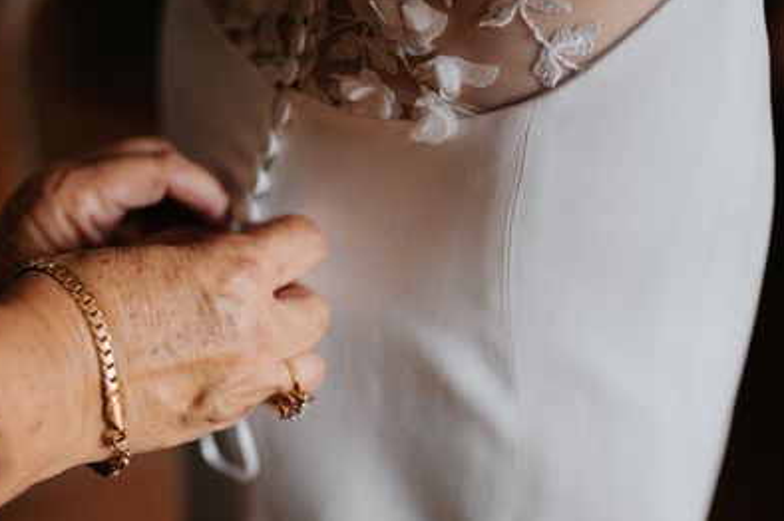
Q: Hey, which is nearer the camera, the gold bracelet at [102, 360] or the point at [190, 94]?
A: gold bracelet at [102, 360]
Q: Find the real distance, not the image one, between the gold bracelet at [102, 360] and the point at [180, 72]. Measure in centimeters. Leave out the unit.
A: 16.7
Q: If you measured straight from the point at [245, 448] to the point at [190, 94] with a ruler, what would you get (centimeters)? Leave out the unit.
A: 13.4
